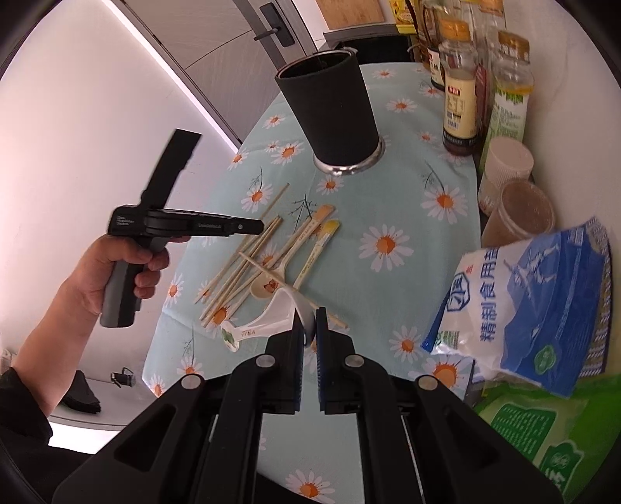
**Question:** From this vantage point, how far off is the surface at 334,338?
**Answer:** 3.8 inches.

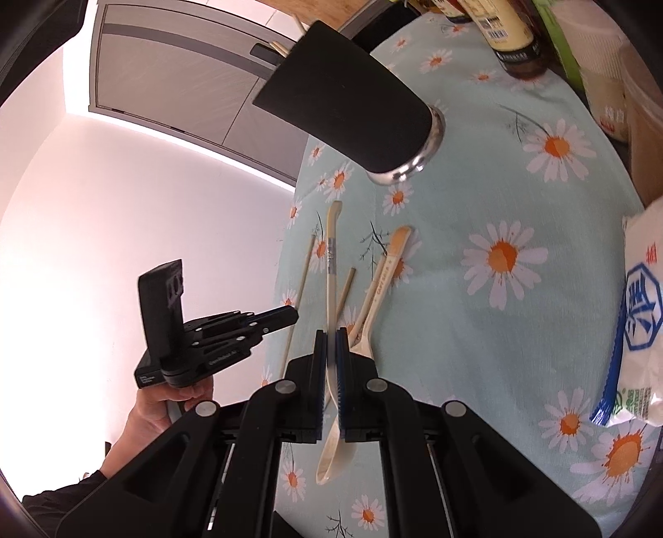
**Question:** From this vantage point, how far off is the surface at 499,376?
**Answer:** 4.7 inches.

